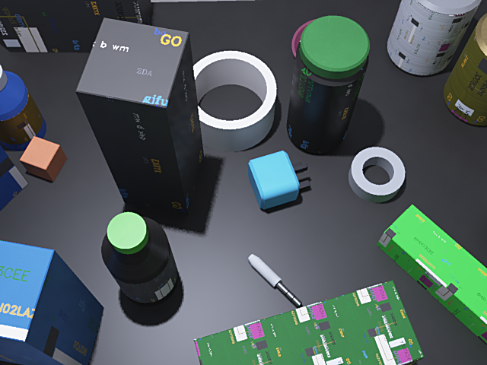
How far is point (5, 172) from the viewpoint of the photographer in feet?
1.933

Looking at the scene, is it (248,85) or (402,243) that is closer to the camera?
(402,243)

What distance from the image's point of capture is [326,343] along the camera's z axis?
47.9 cm

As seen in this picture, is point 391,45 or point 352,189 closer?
point 352,189

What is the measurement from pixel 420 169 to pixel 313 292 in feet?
0.577

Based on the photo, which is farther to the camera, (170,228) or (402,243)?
(170,228)

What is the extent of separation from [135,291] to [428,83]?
15.60 inches

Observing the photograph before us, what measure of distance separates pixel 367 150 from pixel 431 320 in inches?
7.03

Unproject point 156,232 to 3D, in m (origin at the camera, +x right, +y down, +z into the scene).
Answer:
(-0.071, 0.041, 0.501)

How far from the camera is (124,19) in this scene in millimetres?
650

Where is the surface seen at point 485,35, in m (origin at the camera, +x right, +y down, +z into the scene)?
(0.229, -0.139, 0.579)

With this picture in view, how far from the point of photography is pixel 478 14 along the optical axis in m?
0.728

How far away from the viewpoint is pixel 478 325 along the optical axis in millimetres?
551

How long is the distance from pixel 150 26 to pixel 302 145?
0.233 meters

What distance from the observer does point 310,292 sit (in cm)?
58.6

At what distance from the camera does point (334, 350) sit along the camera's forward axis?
477mm

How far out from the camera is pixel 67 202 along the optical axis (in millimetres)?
624
